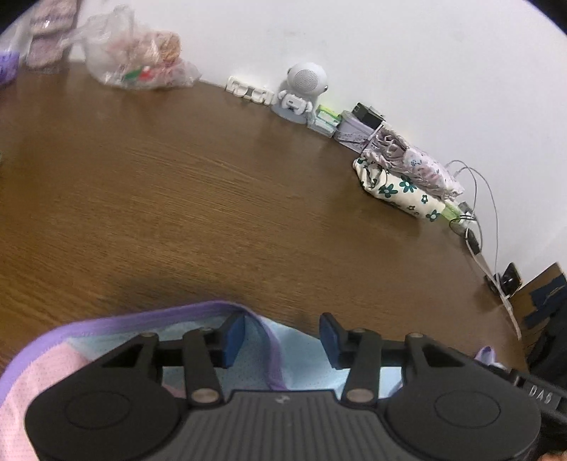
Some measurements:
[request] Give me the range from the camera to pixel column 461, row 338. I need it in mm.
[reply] about 272 millimetres
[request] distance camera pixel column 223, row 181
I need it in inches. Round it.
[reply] about 10 inches
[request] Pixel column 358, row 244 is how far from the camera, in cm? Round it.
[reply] about 29 centimetres
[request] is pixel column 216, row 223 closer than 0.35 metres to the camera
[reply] yes
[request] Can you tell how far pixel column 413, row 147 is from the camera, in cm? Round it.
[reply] about 34 centimetres
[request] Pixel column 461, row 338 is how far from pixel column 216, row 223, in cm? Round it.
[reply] about 32 centimetres
